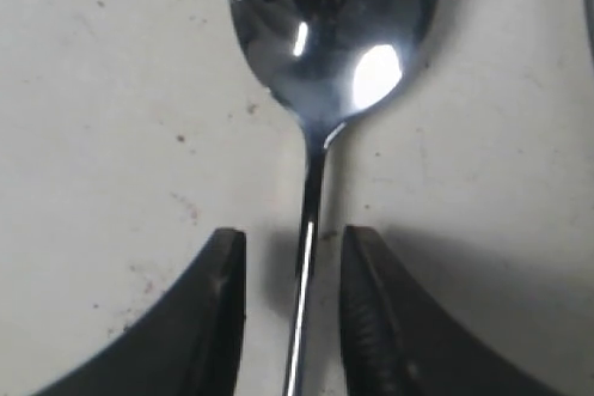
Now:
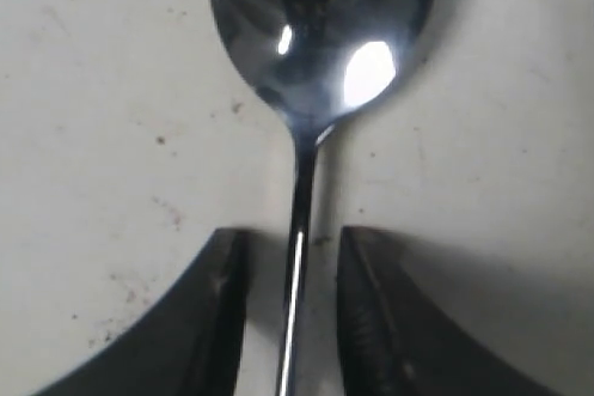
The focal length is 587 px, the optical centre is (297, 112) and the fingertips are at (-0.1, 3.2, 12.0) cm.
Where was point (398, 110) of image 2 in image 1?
[403, 112]
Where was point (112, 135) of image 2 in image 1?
[135, 134]
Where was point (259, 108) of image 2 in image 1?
[273, 108]
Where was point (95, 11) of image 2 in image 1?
[122, 18]
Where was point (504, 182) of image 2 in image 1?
[501, 181]
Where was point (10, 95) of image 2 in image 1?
[40, 94]
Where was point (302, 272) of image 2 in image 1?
[310, 264]
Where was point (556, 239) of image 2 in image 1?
[550, 236]
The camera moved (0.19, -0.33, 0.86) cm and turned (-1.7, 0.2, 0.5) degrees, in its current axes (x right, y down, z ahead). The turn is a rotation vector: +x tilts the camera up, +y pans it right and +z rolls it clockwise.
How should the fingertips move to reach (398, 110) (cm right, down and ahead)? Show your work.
In image 1: (403, 112)
Lens distortion: small
With the camera's turn undone = (403, 112) rotated by (1.7, -0.2, -0.5) degrees = (401, 94)
Parallax in y = 94 − 110 = -16 px
Pixels from centre = 94 − 112 = -18 px
Depth = (focal length × move down − pixels from centre × move ahead) ÷ parallax = (587 × (-0.33) − (-18) × 0.86) ÷ (-16) = (-193.71 − (-15.48)) ÷ (-16) = -178.23 ÷ (-16) = 11.1 cm
Right of the camera = (x − centre x) × depth ÷ focal length = (398 − 297) × 11.1 ÷ 587 = 1.9 cm
Down from the camera = (y − centre y) × depth ÷ focal length = (110 − 112) × 11.1 ÷ 587 = 0.0 cm
Offset = (right, down, depth) − fingertips = (1.9, 0.0, 11.1) − (-0.1, 3.2, 12.0) = (2.0, -3.2, -0.9) cm
Between the fingers? no
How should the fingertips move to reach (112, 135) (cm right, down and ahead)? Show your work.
In image 1: (135, 134)
Lens distortion: small
With the camera's turn undone = (135, 134) rotated by (1.7, -0.2, -0.5) degrees = (133, 118)
Parallax in x = 133 − 112 = 21 px
Pixels from centre = 133 − 297 = -164 px
Depth = (focal length × move right − pixels from centre × move ahead) ÷ parallax = (587 × 0.19 − (-164) × 0.86) ÷ 21 = (111.53 − (-141.04)) ÷ 21 = 252.57 ÷ 21 = 12.0 cm
Right of the camera = (x − centre x) × depth ÷ focal length = (112 − 297) × 12.0 ÷ 587 = -3.8 cm
Down from the camera = (y − centre y) × depth ÷ focal length = (135 − 112) × 12.0 ÷ 587 = 0.5 cm
Offset = (right, down, depth) − fingertips = (-3.8, 0.5, 12.0) − (-0.1, 3.2, 12.0) = (-3.7, -2.7, 0.0) cm
Between the fingers? no
